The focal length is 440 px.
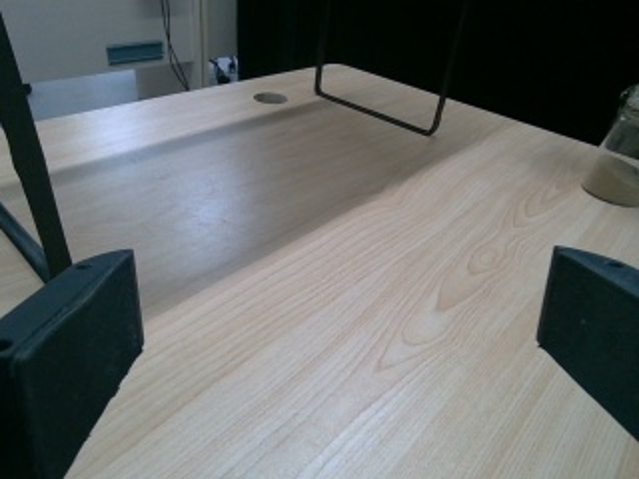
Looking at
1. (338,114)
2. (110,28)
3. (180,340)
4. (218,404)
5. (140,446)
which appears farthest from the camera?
(110,28)

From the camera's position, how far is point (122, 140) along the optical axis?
1.839 feet

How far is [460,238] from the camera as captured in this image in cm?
46.4

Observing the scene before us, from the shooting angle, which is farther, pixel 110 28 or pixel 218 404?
pixel 110 28

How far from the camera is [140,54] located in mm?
1657

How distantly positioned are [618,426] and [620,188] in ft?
1.216

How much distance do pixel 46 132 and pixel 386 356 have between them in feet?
1.733

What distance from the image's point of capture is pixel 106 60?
1.574m

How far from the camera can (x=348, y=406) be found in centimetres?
28.2

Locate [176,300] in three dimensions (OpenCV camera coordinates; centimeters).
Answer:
(-11.3, 4.8, 33.8)

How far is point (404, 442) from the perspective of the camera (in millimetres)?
266

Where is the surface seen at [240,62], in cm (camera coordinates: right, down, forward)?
(-33.5, -74.7, 182.0)

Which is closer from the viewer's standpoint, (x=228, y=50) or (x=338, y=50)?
(x=338, y=50)

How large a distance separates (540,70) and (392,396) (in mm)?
1095

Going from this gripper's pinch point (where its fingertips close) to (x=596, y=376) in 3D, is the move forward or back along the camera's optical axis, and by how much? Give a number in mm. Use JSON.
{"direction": "back", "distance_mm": 27}

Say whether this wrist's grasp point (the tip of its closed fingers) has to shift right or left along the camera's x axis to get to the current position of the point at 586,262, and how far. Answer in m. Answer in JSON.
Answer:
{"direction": "right", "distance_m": 0.050}

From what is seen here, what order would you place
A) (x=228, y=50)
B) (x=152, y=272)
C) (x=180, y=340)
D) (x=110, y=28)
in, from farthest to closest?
(x=228, y=50), (x=110, y=28), (x=152, y=272), (x=180, y=340)

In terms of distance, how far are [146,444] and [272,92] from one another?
2.189 ft

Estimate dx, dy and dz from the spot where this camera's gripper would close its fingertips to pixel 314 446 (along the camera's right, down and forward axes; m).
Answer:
(-0.006, 0.115, 0.143)

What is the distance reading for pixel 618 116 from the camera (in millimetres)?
554

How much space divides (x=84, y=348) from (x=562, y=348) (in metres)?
0.095

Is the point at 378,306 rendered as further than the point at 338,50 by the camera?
No

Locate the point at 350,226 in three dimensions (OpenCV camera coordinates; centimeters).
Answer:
(3.2, -1.3, 45.8)

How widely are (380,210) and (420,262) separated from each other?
0.306 ft

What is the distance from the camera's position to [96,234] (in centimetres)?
39.2

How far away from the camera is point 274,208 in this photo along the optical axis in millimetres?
467

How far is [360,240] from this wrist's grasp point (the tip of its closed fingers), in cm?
32.6
